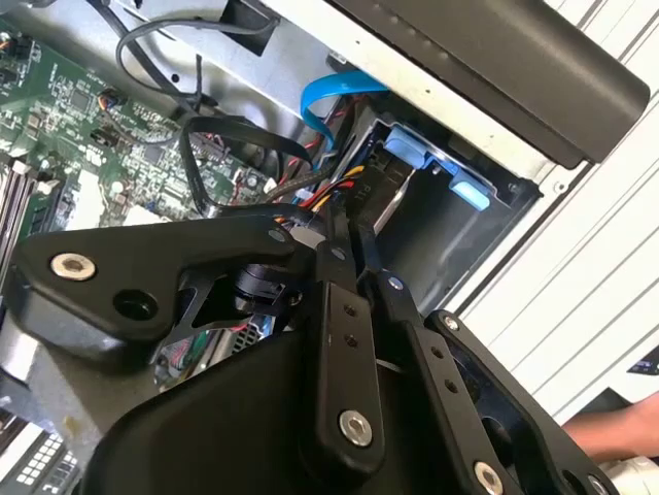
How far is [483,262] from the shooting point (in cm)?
16.9

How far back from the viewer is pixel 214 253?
92 millimetres

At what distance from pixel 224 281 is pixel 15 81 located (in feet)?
0.95

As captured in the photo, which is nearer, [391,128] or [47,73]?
[391,128]

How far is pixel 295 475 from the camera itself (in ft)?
0.20

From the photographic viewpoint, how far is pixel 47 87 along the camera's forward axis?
0.28 meters

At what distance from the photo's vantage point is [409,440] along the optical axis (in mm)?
77

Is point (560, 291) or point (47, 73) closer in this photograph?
point (47, 73)

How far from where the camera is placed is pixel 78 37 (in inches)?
11.02

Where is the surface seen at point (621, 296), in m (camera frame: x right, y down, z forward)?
(0.260, 0.045, 0.358)

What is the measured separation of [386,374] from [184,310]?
0.05 meters

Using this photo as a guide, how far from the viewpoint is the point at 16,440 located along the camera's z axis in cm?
33.7

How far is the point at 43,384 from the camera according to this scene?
0.07 metres

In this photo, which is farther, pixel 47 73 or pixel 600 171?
pixel 600 171

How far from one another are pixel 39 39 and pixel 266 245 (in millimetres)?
291

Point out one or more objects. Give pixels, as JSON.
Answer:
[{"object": "flat blue ribbon cable", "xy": [336, 86]}]

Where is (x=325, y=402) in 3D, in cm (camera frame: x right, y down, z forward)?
(0.0, 2.6, 6.8)

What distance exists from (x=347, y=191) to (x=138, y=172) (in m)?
0.21
